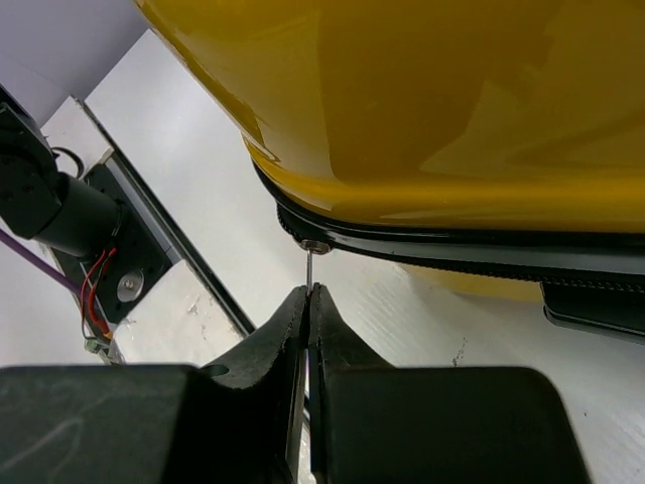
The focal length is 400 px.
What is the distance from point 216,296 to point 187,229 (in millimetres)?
73

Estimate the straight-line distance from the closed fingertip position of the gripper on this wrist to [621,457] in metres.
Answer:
0.146

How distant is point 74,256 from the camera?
0.385m

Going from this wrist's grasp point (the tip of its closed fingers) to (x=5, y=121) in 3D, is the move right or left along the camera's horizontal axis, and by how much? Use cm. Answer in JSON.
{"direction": "left", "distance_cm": 20.7}

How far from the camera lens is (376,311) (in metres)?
0.235

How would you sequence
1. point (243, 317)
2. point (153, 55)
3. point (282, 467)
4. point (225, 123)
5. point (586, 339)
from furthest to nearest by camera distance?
1. point (153, 55)
2. point (225, 123)
3. point (243, 317)
4. point (586, 339)
5. point (282, 467)

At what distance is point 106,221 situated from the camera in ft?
1.161

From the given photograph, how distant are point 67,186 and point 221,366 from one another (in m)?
0.318

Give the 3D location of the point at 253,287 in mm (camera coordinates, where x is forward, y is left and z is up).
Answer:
(283, 50, -30)

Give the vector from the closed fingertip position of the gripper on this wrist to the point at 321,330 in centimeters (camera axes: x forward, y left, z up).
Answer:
(-4.9, -0.5, -0.2)

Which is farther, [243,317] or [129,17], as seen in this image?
[129,17]

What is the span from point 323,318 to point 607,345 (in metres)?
0.149

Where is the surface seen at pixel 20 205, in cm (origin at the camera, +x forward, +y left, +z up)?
(29.3, 22.6, 3.0)

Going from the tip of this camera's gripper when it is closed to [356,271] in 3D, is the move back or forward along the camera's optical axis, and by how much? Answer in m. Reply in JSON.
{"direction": "forward", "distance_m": 0.102}

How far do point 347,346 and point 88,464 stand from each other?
0.213ft

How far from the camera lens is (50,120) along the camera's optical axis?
21.30 inches

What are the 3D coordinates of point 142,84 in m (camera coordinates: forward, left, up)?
(0.478, 0.220, 0.195)

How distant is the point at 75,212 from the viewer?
0.326m

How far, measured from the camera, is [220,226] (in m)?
0.322

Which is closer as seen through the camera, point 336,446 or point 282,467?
point 336,446

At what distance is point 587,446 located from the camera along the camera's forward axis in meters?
0.169

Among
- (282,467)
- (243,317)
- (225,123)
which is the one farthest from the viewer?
(225,123)

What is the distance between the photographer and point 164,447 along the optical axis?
29mm

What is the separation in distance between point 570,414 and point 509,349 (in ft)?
0.120

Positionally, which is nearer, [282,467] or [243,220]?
[282,467]

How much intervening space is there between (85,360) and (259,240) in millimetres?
191

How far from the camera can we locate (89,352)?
339mm
